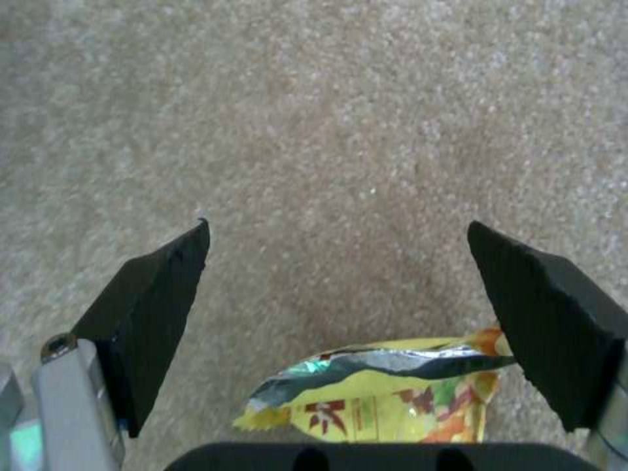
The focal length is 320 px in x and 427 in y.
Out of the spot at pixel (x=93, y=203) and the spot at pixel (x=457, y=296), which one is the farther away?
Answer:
The spot at pixel (x=93, y=203) is the more distant one.
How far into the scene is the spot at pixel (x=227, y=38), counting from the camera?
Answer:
It's 20.5 cm away.
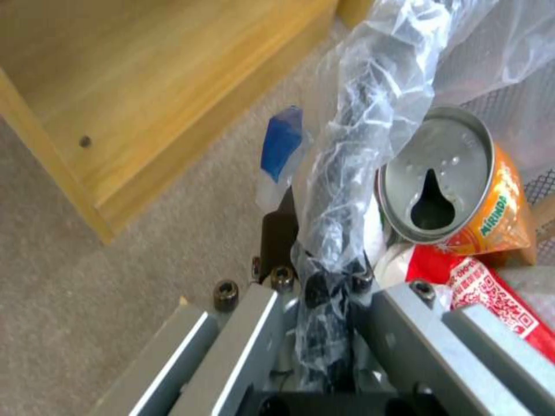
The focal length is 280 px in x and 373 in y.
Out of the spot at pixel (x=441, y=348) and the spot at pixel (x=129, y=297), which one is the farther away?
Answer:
The spot at pixel (x=129, y=297) is the more distant one.
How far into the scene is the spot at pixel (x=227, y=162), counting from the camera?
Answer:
It's 52.0 cm away.
